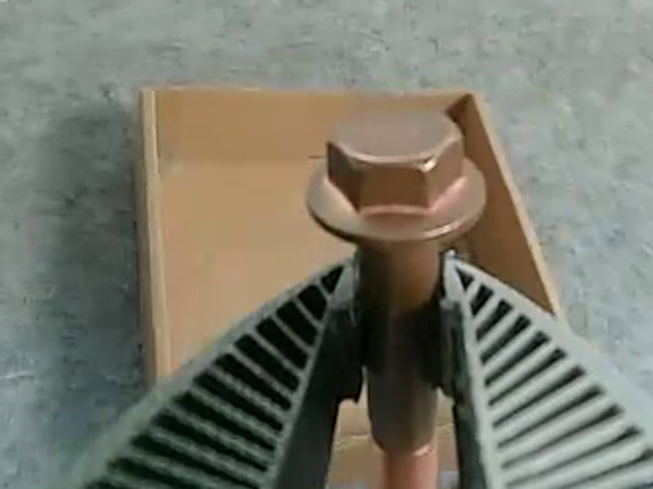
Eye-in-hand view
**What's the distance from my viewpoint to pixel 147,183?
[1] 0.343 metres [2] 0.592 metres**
[1]

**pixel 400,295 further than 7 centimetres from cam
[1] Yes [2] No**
[1]

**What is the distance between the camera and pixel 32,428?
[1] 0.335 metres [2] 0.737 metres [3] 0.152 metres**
[1]

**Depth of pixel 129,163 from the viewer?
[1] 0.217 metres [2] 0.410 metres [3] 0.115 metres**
[2]

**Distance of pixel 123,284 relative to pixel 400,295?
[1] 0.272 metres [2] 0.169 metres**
[1]

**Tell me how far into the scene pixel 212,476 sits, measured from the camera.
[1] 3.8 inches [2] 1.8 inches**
[1]

